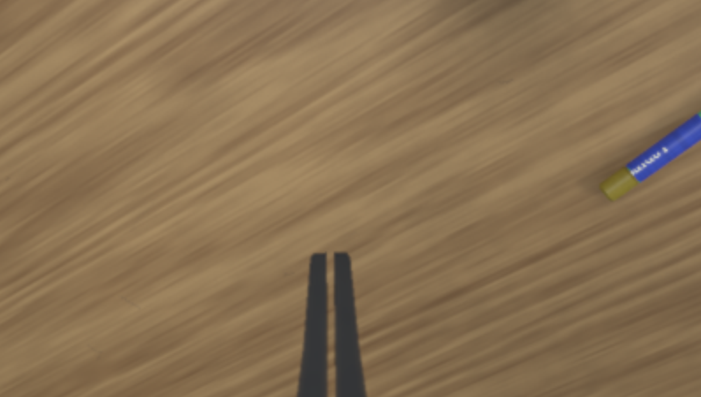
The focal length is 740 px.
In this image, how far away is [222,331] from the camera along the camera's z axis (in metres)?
0.331

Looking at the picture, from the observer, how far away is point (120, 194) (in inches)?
12.23

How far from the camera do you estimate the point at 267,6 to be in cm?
27.5

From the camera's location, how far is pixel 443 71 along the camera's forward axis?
0.278 meters

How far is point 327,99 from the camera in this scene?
0.286 meters

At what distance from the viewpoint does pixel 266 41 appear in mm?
280

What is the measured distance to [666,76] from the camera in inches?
10.65
